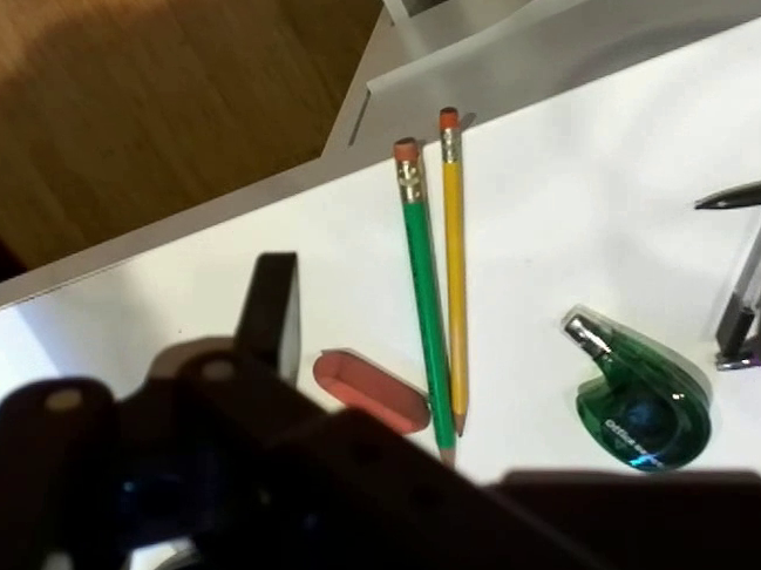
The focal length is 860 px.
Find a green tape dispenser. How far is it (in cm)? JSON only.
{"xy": [646, 399], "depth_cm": 36.6}
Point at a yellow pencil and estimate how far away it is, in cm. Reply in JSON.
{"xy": [454, 266], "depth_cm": 35.6}
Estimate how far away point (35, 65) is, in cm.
118.4
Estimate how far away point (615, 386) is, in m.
0.370
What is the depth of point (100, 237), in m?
1.313
